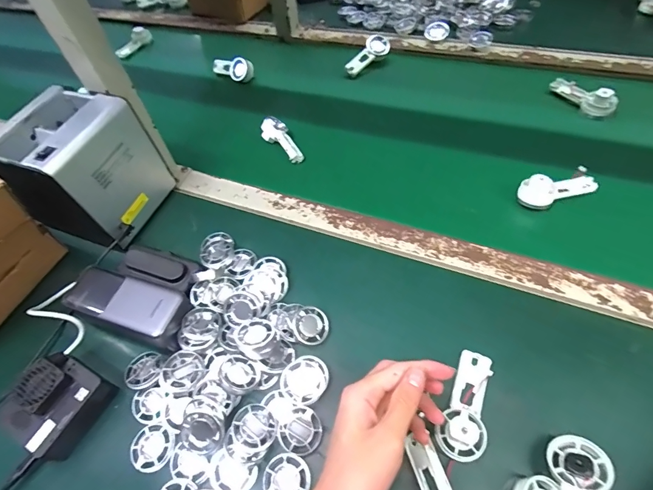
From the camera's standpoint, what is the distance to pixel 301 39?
762mm

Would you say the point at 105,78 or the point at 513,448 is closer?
the point at 513,448

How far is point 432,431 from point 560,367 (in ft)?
0.448

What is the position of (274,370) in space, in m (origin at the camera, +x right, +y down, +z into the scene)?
(-0.051, 0.123, 0.366)

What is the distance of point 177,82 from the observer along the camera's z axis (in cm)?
65.9

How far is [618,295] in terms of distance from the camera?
39.2cm

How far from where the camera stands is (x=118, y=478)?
1.155ft

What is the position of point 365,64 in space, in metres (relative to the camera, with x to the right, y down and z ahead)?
(0.069, -0.322, 0.674)

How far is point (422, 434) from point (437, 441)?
0.034 metres

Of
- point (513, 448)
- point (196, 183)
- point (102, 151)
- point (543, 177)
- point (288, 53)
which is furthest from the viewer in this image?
point (288, 53)

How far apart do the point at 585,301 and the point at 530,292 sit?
0.167 ft

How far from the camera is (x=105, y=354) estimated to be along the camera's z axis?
399mm

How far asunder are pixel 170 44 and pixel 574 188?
0.788 meters

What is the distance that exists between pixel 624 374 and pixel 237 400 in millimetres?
350

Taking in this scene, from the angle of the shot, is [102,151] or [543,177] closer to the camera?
[102,151]

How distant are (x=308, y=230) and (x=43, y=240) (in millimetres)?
319

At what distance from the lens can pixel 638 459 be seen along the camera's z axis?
31.8 centimetres

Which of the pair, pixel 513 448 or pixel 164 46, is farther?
pixel 164 46

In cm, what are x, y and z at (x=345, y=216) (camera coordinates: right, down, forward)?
(2.3, -3.7, 48.7)

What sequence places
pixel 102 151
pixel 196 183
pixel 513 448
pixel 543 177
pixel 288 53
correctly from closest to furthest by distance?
pixel 513 448 < pixel 102 151 < pixel 543 177 < pixel 196 183 < pixel 288 53

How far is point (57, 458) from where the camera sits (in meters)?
0.342

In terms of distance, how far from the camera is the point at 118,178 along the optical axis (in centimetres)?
43.9

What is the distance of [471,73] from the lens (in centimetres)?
65.6
